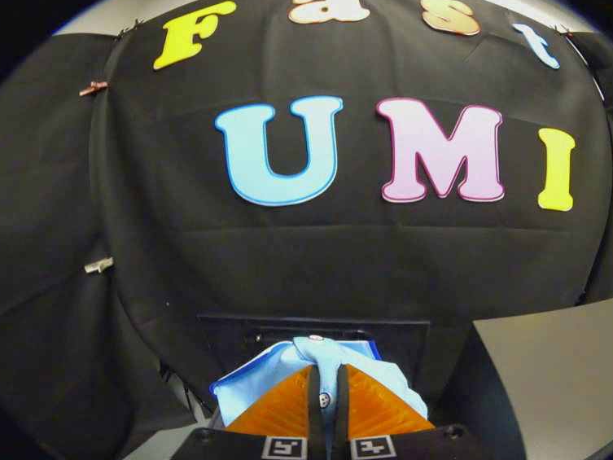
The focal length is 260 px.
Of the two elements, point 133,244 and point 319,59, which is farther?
point 133,244

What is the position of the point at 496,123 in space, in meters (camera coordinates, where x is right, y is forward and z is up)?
(0.651, 0.670, 0.459)

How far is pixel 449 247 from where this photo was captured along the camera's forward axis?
2.799 feet

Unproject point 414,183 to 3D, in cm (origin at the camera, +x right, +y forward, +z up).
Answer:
(35.1, 80.1, 18.1)

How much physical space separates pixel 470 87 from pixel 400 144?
388 mm

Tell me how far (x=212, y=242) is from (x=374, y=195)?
61.0 centimetres

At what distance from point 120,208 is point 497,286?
166.2 centimetres

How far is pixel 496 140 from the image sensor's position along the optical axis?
0.693 metres

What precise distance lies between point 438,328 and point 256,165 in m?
1.045

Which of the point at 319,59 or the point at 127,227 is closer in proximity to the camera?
the point at 319,59

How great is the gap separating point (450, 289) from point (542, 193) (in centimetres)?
61.0

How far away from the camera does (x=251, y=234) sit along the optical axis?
920 millimetres

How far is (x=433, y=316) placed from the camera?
0.942 meters

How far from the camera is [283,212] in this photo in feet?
2.905

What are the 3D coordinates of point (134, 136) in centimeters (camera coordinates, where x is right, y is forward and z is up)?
(-73.9, 85.9, 46.8)

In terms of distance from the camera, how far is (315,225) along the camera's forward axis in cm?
88.6

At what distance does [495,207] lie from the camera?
774 mm

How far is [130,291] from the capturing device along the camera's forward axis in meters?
0.993

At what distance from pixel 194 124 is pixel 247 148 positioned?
255mm

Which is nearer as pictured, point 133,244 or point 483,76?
point 483,76

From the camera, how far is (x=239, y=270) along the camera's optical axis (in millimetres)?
970
